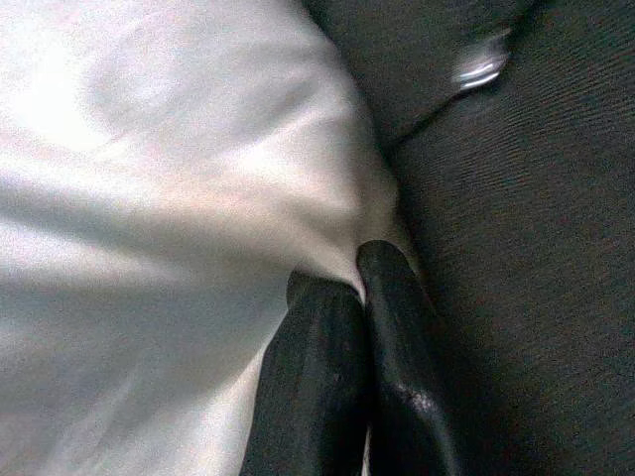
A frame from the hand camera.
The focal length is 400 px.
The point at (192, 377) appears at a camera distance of 92 mm.
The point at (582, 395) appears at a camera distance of 113 mm.
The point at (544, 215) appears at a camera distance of 120 mm.
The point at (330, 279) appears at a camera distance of 78 mm.
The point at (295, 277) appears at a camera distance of 82 mm.
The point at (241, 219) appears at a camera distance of 83 mm.
